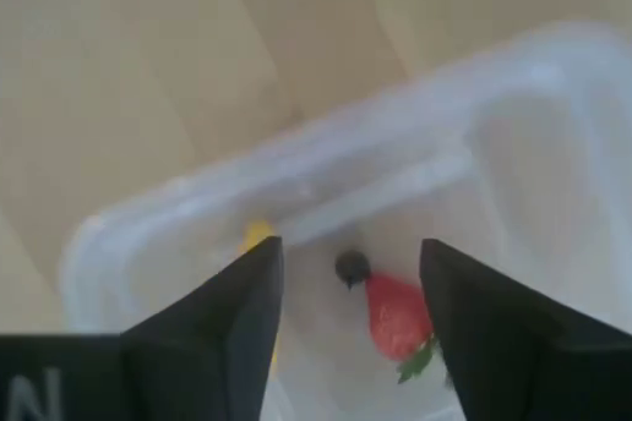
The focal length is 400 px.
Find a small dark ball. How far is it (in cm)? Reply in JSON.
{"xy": [352, 268], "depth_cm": 17.7}
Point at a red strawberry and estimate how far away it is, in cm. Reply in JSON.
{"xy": [396, 317], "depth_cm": 16.8}
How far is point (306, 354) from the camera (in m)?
0.18
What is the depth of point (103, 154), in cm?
17.4
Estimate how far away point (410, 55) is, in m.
0.17
